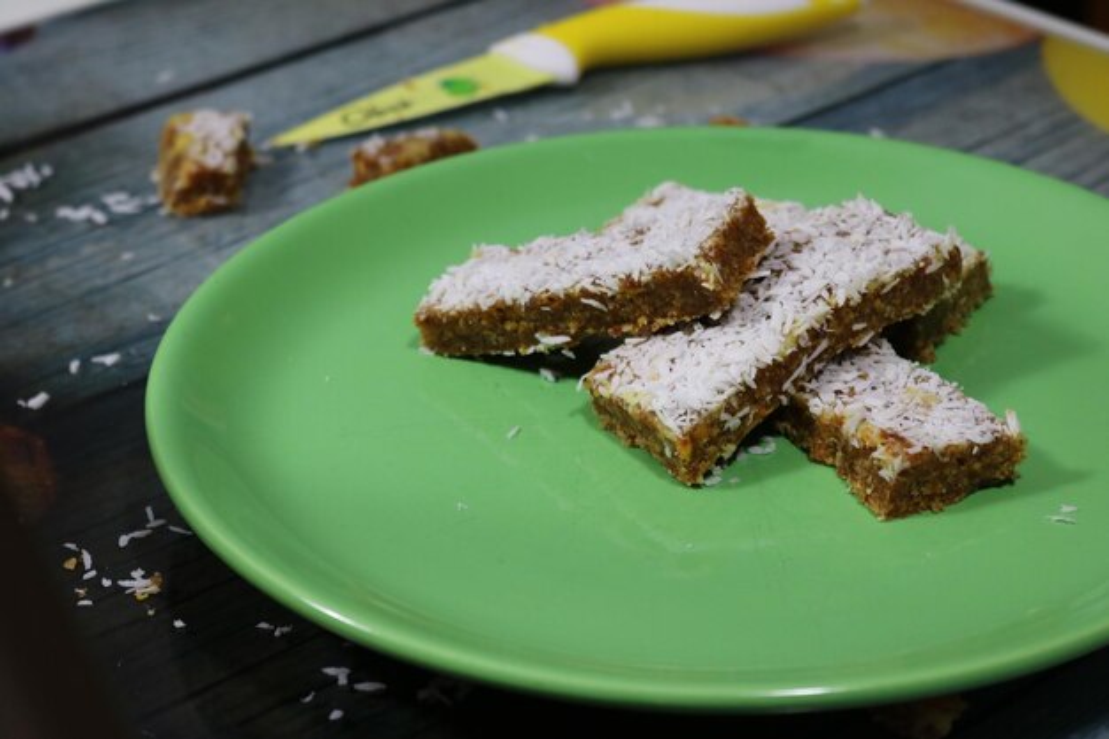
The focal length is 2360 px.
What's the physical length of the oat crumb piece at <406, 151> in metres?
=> Approx. 0.038 m.
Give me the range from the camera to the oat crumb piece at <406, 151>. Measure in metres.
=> Approx. 0.734 m.
